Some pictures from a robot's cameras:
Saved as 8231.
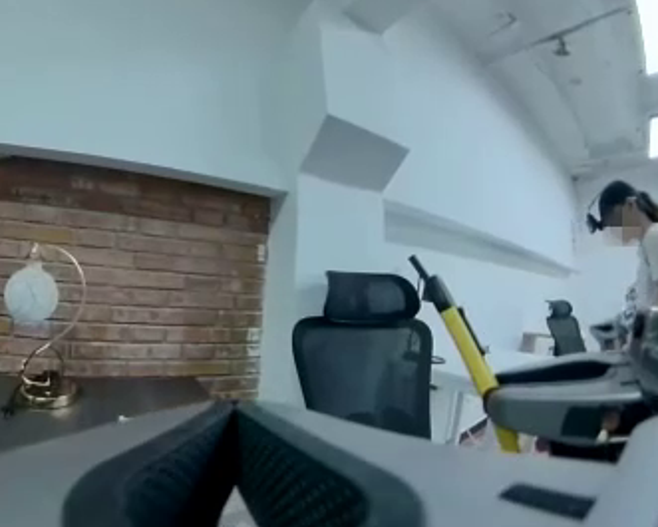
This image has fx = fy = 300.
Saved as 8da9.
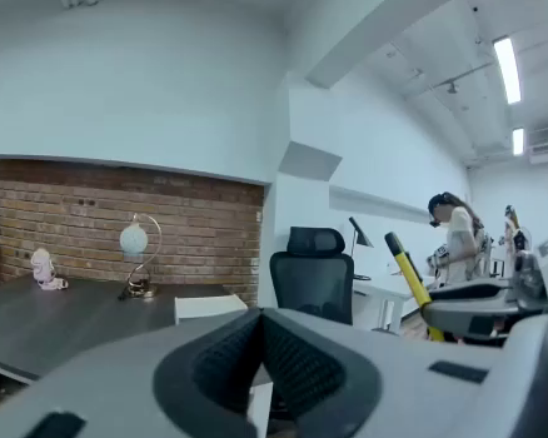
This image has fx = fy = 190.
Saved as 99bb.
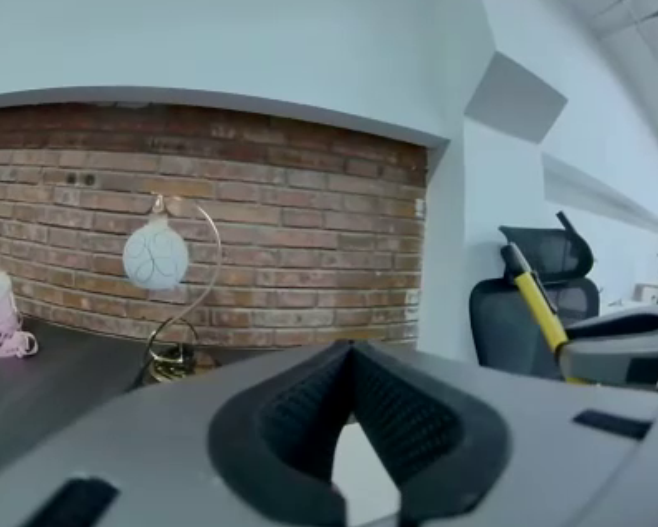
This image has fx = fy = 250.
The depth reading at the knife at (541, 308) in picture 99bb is 159 mm.
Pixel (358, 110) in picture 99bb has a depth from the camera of 574 mm.
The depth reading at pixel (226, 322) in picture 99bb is 695 mm.
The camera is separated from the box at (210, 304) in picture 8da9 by 614 mm.
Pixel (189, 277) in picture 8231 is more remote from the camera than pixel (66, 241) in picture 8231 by 255 mm.
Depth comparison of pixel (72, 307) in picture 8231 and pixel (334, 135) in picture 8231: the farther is pixel (334, 135) in picture 8231.
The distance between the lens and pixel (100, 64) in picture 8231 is 609 mm.
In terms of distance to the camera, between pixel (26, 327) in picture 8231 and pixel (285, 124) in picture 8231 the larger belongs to pixel (285, 124) in picture 8231.
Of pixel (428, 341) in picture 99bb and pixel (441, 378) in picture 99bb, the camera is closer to pixel (441, 378) in picture 99bb.
